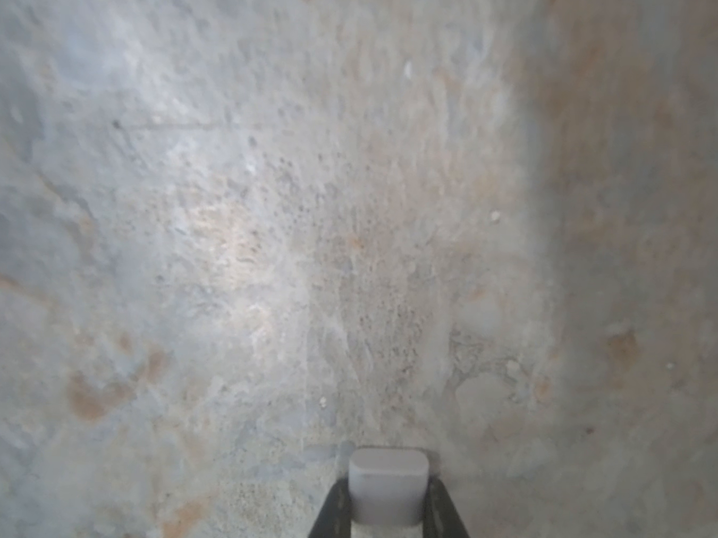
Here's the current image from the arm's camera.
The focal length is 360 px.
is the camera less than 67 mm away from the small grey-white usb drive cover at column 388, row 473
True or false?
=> false
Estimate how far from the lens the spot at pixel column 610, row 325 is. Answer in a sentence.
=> The camera sees the spot at pixel column 610, row 325 at a depth of 75 mm.
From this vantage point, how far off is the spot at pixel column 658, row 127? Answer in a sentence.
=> From the viewpoint of this photo, the spot at pixel column 658, row 127 is 63 mm away.
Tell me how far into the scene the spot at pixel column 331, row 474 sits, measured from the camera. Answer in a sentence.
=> From the lens, the spot at pixel column 331, row 474 is about 93 mm away.
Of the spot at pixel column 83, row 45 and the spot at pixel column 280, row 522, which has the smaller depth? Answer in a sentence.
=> Of the two, the spot at pixel column 83, row 45 and the spot at pixel column 280, row 522, the one nearest the camera is the spot at pixel column 83, row 45.
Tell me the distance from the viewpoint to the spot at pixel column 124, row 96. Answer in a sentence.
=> In camera coordinates, the spot at pixel column 124, row 96 has a depth of 70 mm.
